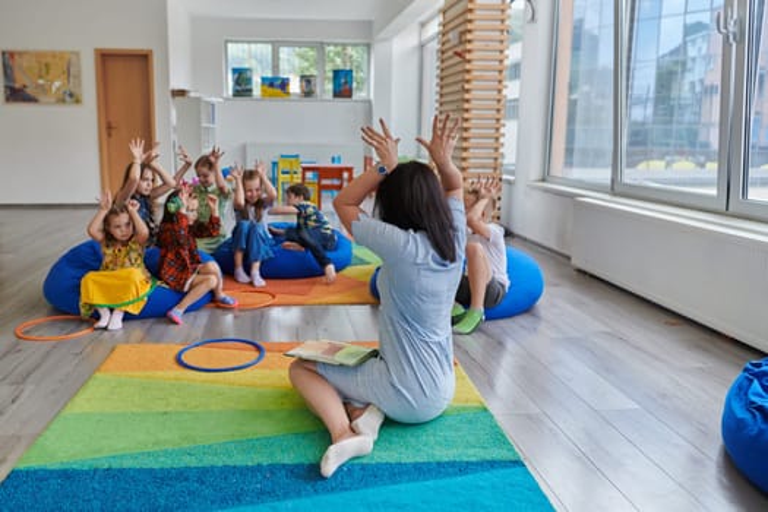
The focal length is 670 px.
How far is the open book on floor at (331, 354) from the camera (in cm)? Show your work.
Edge pixels: (291, 348), (369, 358)
Actual size ≈ 28.8 cm
Apparent size = √((369 - 291)² + (358 - 348)²) = 79 px
Depth = focal length × actual size / apparent size = 670 × 28.8 / 79 = 244.3 cm
